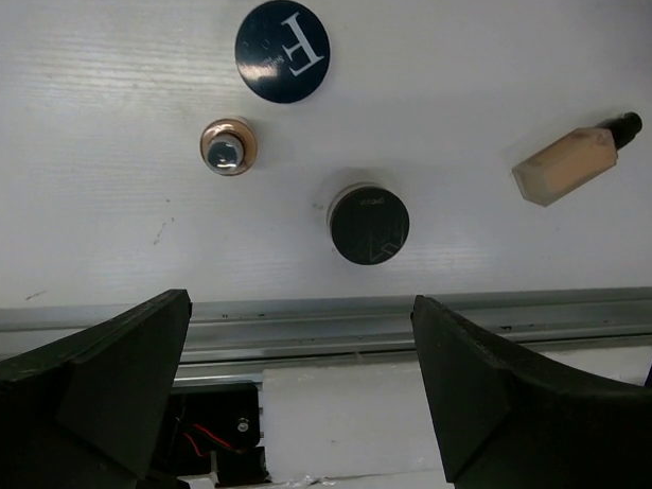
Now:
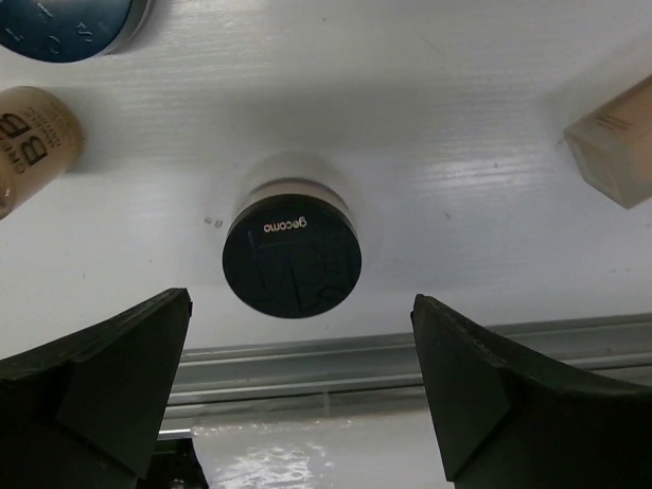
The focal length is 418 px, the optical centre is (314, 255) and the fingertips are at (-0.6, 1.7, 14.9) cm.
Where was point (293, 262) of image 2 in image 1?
[372, 225]
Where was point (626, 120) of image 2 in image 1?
[540, 161]
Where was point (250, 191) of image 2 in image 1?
[345, 187]
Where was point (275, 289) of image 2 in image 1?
[358, 241]
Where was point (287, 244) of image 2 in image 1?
[372, 212]
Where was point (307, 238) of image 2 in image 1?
[383, 209]
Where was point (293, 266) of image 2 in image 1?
[371, 227]
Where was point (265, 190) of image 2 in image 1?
[355, 186]
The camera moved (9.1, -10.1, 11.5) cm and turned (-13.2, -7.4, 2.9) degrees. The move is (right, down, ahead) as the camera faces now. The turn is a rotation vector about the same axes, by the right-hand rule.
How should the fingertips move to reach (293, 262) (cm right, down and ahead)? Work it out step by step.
In image 1: (372, 225)
Lens distortion: small
Without the rotation = (372, 225) rotated by (13.2, 7.4, -2.9) degrees = (428, 118)
Disparity in y = 118 - 262 = -144 px
Pixels from centre = 118 - 255 = -137 px
Depth = (focal length · move down - pixels from centre · move ahead) / disparity = (418 · (-10.1) - (-137) · 11.5) / (-144) = (-4221.8 - (-1575.5)) / (-144) = -2646.3 / (-144) = 18.4 cm
Right of the camera = (x - centre x) · depth / focal length = (293 - 314) · 18.4 / 418 = -0.9 cm
Down from the camera = (y - centre y) · depth / focal length = (262 - 255) · 18.4 / 418 = 0.3 cm
From the fingertips = (right, down, depth) - fingertips = (-0.9, 0.3, 18.4) - (-0.6, 1.7, 14.9) = (-0.3, -1.4, 3.5) cm
Between the fingers? no
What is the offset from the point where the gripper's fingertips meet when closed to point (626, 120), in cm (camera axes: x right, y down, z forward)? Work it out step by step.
In image 1: (540, 161)
Lens distortion: small
Without the rotation = (540, 161) rotated by (13.2, 7.4, -2.9) degrees = (633, 23)
Disparity in y = 23 - 120 = -97 px
Pixels from centre = 23 - 255 = -232 px
Depth = (focal length · move down - pixels from centre · move ahead) / disparity = (418 · (-10.1) - (-232) · 11.5) / (-97) = (-4221.8 - (-2668)) / (-97) = -1553.8 / (-97) = 16.0 cm
Right of the camera ≈ 12.1 cm
Down from the camera ≈ -5.2 cm
From the fingertips = (right, down, depth) - fingertips = (12.1, -5.2, 16.0) - (-0.6, 1.7, 14.9) = (12.7, -6.9, 1.1) cm
Between the fingers? no
